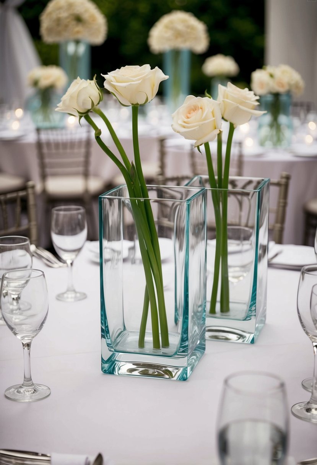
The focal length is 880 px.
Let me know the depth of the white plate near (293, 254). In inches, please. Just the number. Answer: 85.8
